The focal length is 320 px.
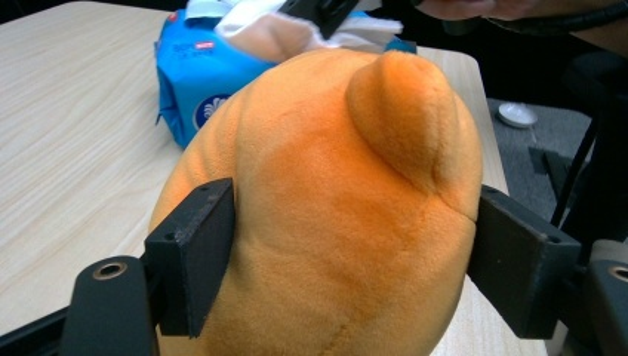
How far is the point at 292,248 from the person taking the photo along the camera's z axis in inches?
2.85

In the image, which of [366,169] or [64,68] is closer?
[366,169]

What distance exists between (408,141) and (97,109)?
307mm

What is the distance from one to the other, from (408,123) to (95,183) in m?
0.228

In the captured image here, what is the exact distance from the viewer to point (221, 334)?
76mm

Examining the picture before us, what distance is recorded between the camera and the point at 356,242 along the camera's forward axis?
0.068 metres

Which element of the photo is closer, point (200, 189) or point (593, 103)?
point (200, 189)

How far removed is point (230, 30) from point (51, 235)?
6.50 inches

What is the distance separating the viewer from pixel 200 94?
21.3cm

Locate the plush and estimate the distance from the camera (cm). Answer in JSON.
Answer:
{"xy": [333, 215], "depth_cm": 7.0}

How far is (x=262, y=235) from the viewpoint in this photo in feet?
0.251

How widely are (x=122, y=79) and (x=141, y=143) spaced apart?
11.7cm

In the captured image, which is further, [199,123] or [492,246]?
[199,123]

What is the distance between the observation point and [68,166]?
22.9cm

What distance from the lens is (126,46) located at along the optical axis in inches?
14.88

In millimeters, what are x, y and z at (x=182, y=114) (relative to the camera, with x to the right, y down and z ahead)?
(-89, -43, 218)

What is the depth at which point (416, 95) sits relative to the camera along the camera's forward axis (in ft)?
0.204

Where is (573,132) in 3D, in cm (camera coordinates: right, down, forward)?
(117.1, -20.5, 143.5)
